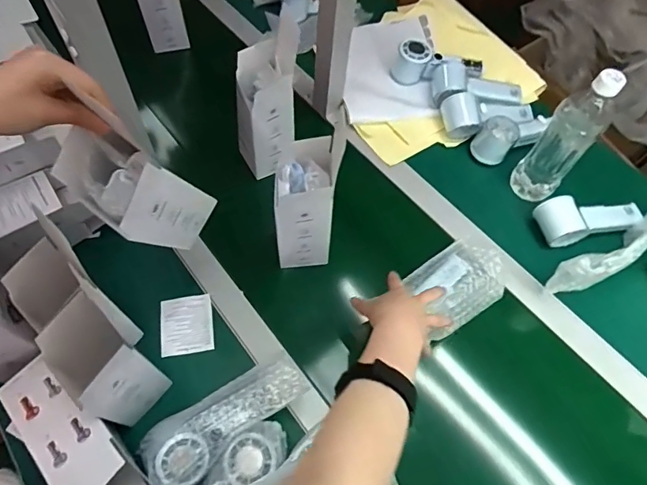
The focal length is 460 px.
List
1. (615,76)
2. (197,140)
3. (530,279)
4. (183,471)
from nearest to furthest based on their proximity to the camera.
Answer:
(183,471) → (615,76) → (530,279) → (197,140)

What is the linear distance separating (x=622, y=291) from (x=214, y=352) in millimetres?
581

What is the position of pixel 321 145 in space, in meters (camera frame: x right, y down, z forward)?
(-0.004, -0.116, 0.551)

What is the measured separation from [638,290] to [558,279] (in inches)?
5.82

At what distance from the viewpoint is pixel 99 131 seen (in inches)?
14.86

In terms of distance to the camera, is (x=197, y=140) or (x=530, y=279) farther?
(x=197, y=140)

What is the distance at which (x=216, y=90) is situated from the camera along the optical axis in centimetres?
108.8

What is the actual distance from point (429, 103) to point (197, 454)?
665 millimetres

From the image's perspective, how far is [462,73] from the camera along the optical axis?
0.813m

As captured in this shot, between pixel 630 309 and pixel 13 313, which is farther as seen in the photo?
pixel 630 309

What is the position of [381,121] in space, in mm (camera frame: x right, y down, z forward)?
(99, -210, 810)

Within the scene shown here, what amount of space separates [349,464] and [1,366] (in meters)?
0.443

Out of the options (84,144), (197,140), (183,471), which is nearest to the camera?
(84,144)

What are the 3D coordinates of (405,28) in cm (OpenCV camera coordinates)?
(15.2, -40.1, 88.0)

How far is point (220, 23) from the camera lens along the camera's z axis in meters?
1.005

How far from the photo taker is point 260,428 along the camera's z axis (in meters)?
0.497

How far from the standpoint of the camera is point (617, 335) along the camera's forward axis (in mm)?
684

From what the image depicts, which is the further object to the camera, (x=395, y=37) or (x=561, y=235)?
(x=395, y=37)

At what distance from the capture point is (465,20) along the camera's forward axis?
2.845 feet

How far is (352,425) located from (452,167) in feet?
1.886

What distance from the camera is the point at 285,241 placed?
0.597m

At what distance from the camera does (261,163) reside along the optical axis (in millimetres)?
721

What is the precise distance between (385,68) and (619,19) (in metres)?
0.962
